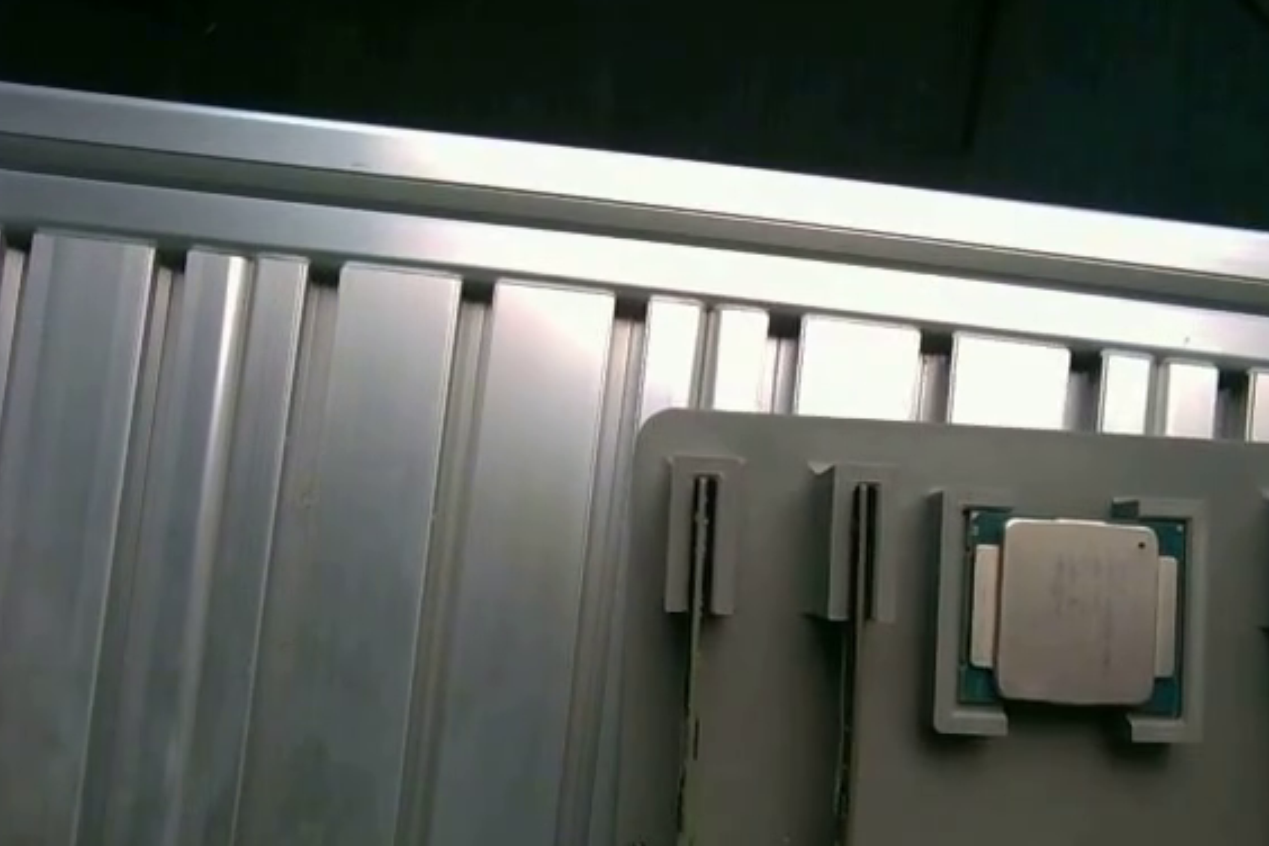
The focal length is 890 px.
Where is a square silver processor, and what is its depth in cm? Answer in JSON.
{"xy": [1078, 581], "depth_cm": 20.6}
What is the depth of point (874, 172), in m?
1.100
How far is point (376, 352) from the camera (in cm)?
22.6
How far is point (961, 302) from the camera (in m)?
0.231
